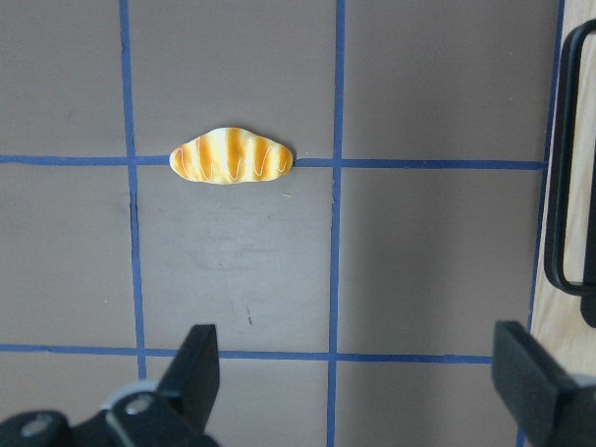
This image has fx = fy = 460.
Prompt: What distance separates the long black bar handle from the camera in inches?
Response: 13

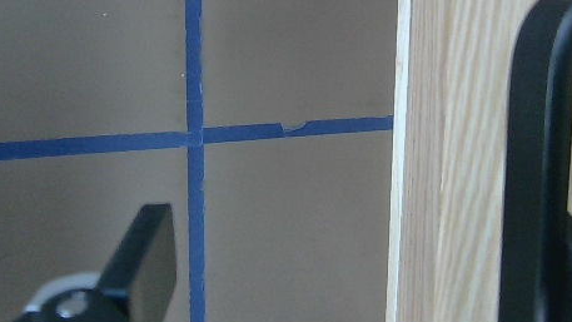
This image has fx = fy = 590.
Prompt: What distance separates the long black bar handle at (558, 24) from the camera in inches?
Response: 5

